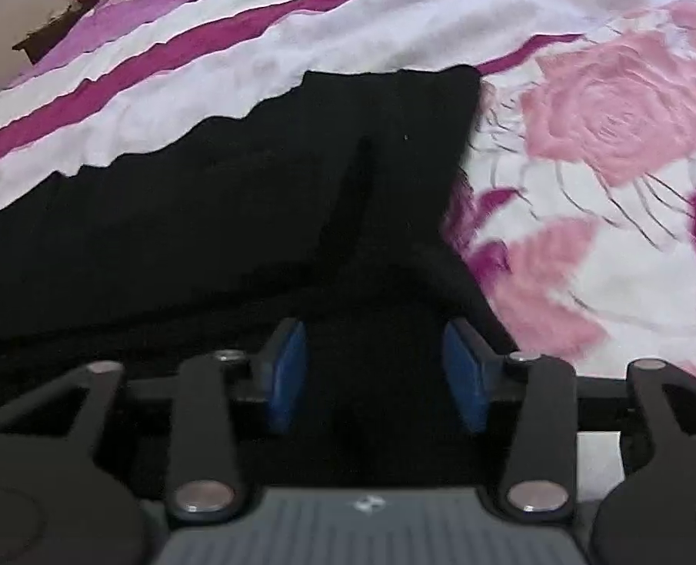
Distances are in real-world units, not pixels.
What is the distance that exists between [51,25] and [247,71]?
181.4 cm

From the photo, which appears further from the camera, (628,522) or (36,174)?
(36,174)

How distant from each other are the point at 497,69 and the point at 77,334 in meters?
0.271

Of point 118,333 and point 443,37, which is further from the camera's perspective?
point 443,37

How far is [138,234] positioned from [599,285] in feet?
0.747

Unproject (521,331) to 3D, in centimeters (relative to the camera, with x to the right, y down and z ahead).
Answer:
(5.9, 1.8, 19.0)

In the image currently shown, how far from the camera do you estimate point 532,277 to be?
204 millimetres

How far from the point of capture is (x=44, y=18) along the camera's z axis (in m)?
2.073

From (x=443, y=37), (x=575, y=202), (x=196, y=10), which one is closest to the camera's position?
(x=575, y=202)

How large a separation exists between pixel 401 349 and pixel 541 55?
0.201 meters

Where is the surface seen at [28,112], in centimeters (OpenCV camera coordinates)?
(-51.4, -25.1, 78.1)

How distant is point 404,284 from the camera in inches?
8.37

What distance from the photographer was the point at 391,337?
0.667ft

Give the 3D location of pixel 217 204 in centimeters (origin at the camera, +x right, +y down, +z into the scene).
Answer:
(-6.5, -3.8, 27.9)

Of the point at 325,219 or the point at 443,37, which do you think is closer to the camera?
the point at 325,219

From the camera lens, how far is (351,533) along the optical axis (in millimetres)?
56

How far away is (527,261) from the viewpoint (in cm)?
21.0

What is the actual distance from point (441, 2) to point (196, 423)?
397 millimetres

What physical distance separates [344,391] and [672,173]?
0.515 ft

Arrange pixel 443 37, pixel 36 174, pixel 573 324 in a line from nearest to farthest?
pixel 573 324 < pixel 443 37 < pixel 36 174

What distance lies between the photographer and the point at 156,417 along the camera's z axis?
3.56 inches

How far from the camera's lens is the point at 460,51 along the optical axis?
33.5 centimetres

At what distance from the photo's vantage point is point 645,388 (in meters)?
0.080
